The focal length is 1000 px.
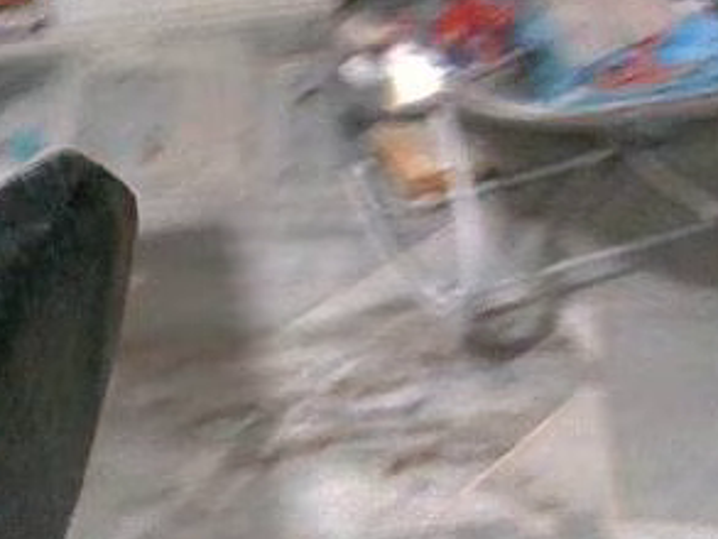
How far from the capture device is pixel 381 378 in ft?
3.87

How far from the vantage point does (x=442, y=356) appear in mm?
1202

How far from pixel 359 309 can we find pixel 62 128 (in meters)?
0.67

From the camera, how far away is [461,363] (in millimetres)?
1190

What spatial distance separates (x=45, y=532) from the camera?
0.271ft

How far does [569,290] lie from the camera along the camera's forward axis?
127.7 centimetres

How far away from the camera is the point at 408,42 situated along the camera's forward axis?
3.972 feet

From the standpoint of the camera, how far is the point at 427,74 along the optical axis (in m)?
1.12

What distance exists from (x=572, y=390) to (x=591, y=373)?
3.9 cm

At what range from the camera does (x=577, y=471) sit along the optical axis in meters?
1.07

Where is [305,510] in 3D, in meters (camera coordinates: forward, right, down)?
(1.047, -0.055, 0.244)

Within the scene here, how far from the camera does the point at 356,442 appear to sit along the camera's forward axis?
110.9 centimetres

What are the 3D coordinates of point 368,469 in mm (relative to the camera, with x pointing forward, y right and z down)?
(1083, 10, 209)

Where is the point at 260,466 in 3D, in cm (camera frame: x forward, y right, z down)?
(108.9, -10.5, 20.8)

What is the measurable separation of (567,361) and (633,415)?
4.00 inches
